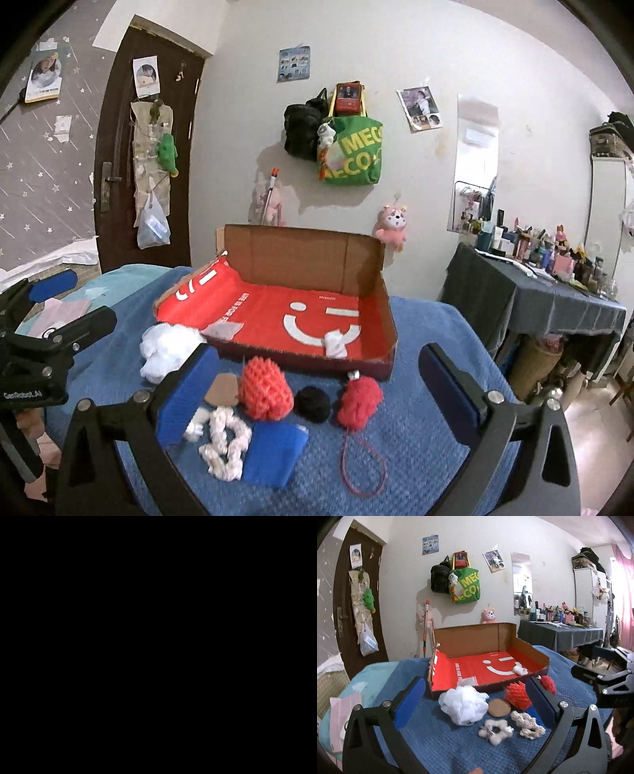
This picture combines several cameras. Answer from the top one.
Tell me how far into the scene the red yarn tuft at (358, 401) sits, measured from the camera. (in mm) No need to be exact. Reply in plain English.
Close to 236 millimetres.
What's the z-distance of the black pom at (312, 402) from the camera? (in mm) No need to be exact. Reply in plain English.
Its depth is about 235 millimetres.
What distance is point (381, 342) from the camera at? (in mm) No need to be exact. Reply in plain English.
Around 347 millimetres.
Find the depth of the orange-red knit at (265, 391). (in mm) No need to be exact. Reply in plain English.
Looks like 211 millimetres.
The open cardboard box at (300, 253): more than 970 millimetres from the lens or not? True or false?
False.
